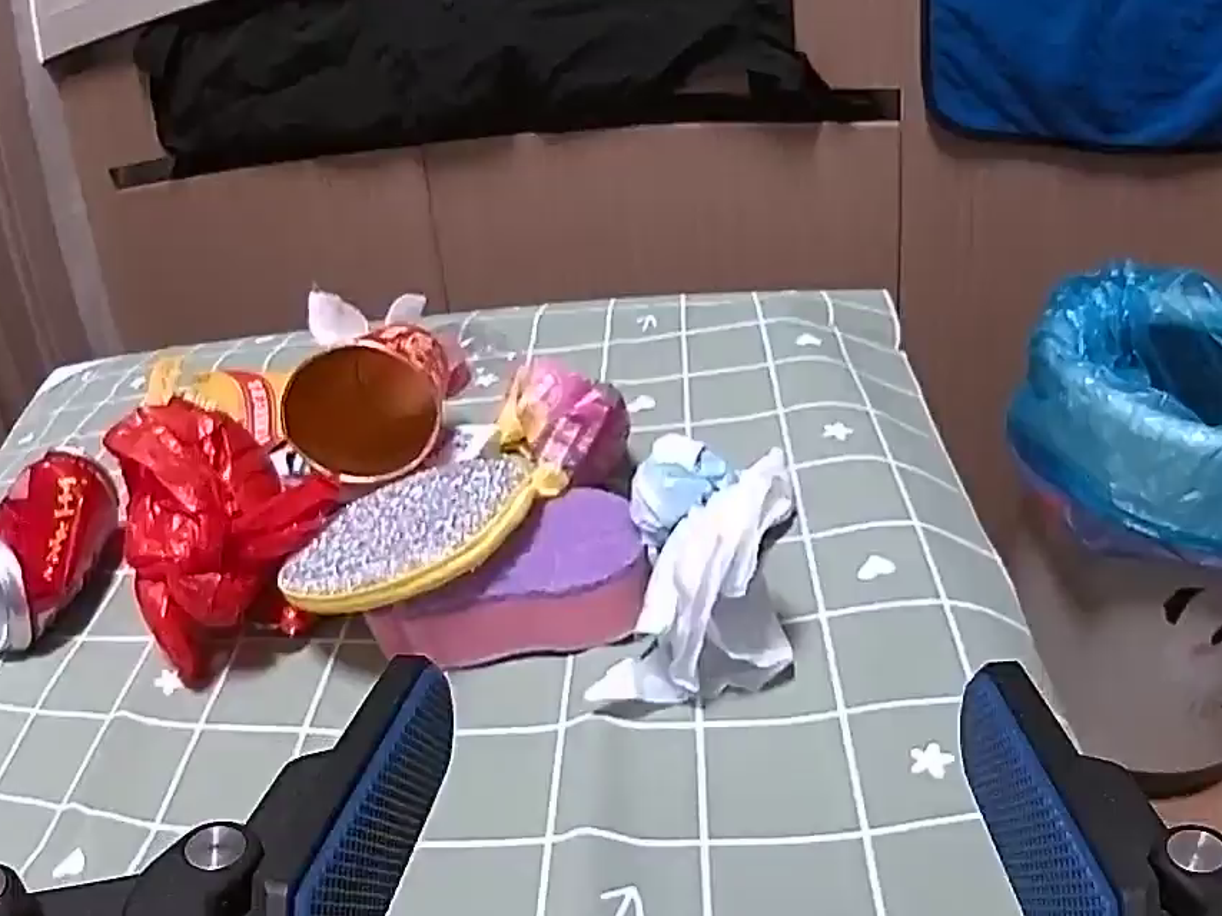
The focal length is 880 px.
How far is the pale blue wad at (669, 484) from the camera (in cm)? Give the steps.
Actual size ≈ 3.8 cm
Endpoints: (634, 521), (707, 447)
Size in pixels = √((707 - 634)² + (521 - 447)²) = 104 px
Distance from the camera = focal length × actual size / size in pixels = 880 × 3.8 / 104 = 32.2 cm
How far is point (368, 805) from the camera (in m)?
0.083
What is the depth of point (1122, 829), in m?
0.075
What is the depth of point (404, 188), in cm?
79.8
